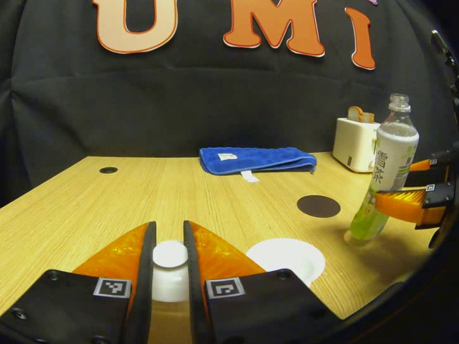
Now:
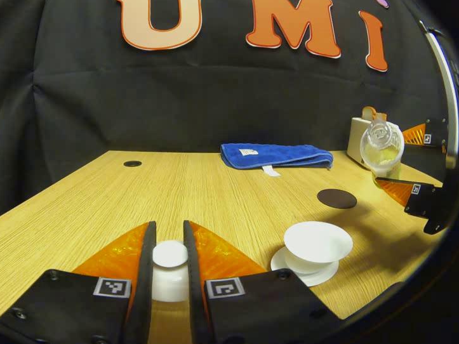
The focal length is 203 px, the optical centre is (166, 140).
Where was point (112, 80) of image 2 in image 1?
[87, 85]
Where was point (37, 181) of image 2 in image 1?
[16, 187]
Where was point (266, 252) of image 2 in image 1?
hidden
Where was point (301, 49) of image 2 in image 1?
[282, 48]
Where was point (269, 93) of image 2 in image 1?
[248, 95]
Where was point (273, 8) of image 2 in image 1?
[253, 6]
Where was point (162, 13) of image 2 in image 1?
[137, 15]
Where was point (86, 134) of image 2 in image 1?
[64, 140]
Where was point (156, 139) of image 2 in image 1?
[133, 144]
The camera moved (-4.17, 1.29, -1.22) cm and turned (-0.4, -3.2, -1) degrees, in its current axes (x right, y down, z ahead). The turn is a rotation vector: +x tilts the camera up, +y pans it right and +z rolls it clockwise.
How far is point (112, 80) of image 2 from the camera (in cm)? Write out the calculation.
Match in image 1: (87, 85)
Lens distortion: too large to triangulate
Estimated depth ≈ 65.0 cm
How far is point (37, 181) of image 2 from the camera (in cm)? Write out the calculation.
Match in image 1: (16, 187)
Lens distortion: too large to triangulate
Estimated depth ≈ 63.6 cm
